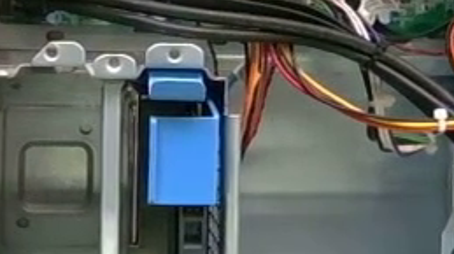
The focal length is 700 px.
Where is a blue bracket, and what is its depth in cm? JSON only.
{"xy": [184, 144], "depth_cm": 20.6}
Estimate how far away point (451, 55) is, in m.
0.320
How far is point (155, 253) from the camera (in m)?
0.210
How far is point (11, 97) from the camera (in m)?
0.351
